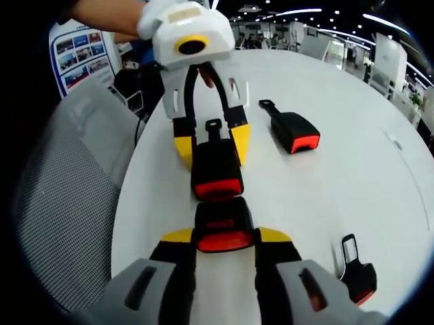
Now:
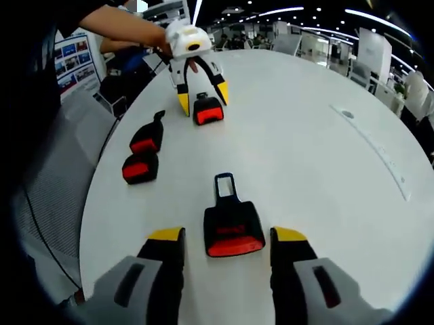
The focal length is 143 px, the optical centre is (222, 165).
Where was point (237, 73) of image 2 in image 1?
[285, 78]
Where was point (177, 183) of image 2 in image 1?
hidden
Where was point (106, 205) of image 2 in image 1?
hidden
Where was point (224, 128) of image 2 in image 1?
[318, 161]
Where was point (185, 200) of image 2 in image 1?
hidden
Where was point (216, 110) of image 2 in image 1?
[312, 137]
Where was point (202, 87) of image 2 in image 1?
[255, 90]
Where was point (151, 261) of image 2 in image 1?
on the gripper
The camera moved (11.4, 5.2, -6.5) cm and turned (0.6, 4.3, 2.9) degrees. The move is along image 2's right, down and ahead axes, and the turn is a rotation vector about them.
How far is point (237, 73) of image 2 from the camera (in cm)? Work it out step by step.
Same point in image 1: (285, 78)
Lens distortion: too large to triangulate
Depth ≈ 46.6 cm
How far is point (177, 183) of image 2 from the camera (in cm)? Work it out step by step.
Same point in image 1: hidden, so can't triangulate
Depth ≈ 17.6 cm
